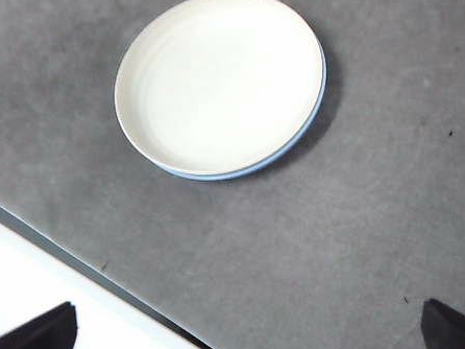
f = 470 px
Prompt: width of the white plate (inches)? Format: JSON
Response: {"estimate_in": 7.9}

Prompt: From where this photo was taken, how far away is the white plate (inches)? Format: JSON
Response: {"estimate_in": 18.7}

